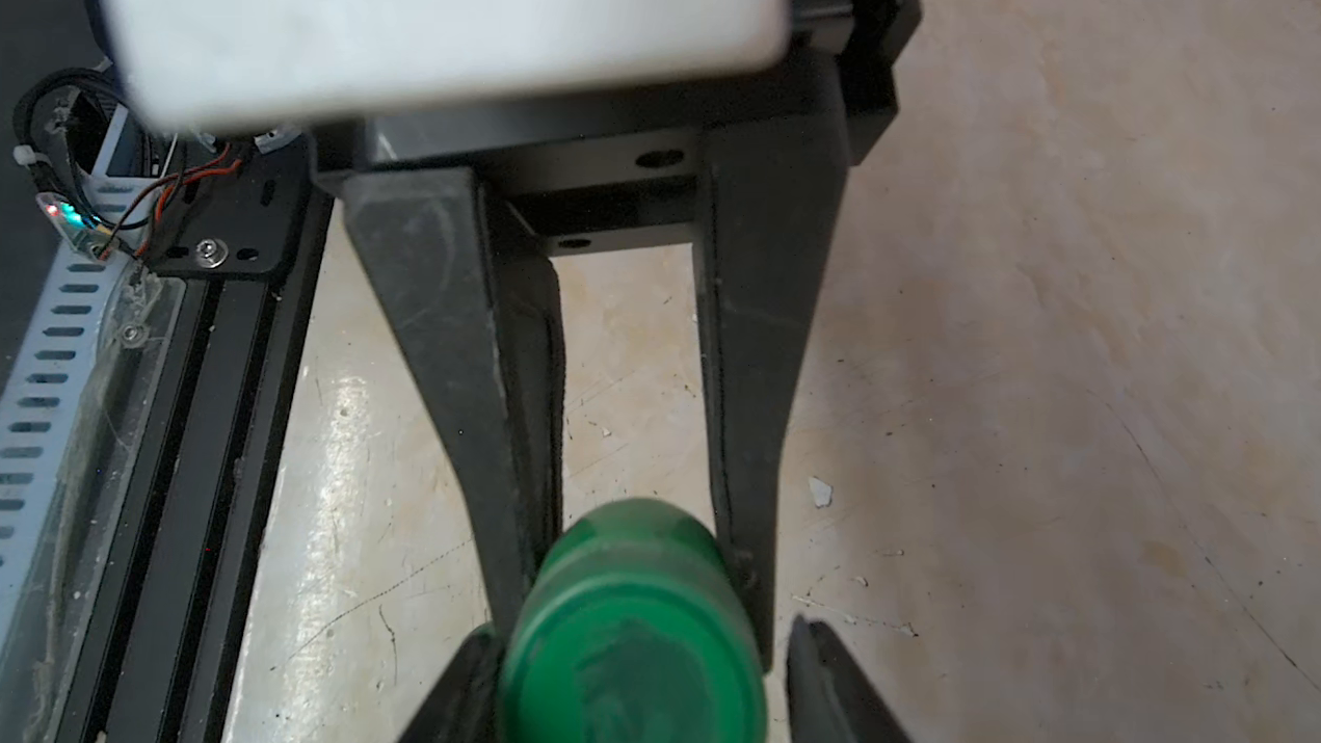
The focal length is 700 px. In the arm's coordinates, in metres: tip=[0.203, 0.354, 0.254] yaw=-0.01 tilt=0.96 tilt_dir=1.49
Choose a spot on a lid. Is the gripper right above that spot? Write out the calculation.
Lid: pixel (630, 735)
Going straight down, the gripper lands at: (647, 666)
Gap right in the image ≈ -0.003 m
Gap up in the image ≈ -0.007 m
Image right, in the arm's axes = (cos(yaw), sin(yaw)) = (cos(-0.01), sin(-0.01)) = (1.000, -0.010)
Image up, in the arm's axes = (-sin(yaw), cos(yaw)) = (0.010, 1.000)
Move = gap right * image right + gap up * image up = -0.003 * (1.000, -0.010) + (-0.007) * (0.010, 1.000) = (-0.003, -0.007) m
Target = tip + move = (0.203, 0.354) + (-0.003, -0.007) = (0.200, 0.347) m
Length of the move = sqrt((-0.003)^2 + (-0.007)^2) = 0.008 m
Lined up (within 0.02 m)? 0.008 < 0.02, so yes
